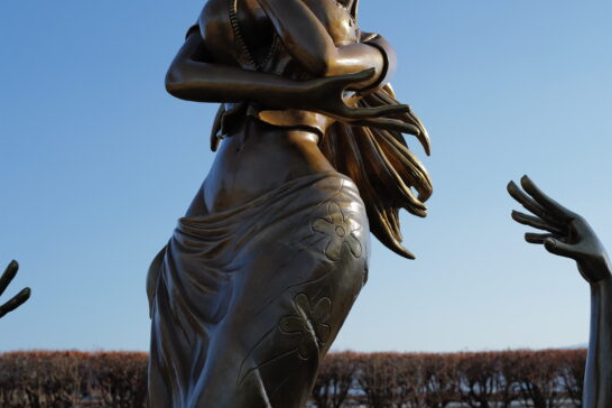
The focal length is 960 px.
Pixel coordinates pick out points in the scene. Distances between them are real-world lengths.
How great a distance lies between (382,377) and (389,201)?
36.5 feet

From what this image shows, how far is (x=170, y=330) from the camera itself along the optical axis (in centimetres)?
327

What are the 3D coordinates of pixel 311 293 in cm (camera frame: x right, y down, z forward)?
(2, 28, 304)

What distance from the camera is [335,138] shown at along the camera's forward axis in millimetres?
3757

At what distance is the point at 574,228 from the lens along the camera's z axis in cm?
347

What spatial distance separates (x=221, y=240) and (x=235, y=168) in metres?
0.29

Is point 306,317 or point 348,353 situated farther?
point 348,353

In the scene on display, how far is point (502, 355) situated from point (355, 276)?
12.9 meters

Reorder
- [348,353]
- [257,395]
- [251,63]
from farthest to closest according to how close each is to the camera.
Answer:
[348,353] → [251,63] → [257,395]

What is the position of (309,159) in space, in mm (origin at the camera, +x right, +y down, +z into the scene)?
(14, -155, 3367)

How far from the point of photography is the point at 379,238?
388cm

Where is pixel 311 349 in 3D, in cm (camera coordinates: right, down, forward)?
(2, 46, 304)

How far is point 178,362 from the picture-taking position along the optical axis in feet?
10.5

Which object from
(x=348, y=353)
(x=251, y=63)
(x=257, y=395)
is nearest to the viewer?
(x=257, y=395)

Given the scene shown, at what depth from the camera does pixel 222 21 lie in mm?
3439

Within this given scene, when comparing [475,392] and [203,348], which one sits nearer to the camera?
[203,348]

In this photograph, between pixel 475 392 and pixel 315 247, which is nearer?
pixel 315 247

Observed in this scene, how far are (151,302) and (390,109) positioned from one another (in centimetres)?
113

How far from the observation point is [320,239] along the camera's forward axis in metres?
3.10

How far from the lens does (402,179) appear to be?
382 centimetres

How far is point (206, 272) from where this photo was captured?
3207mm

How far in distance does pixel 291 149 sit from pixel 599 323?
1.27 meters

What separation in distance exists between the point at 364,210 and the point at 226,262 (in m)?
0.55
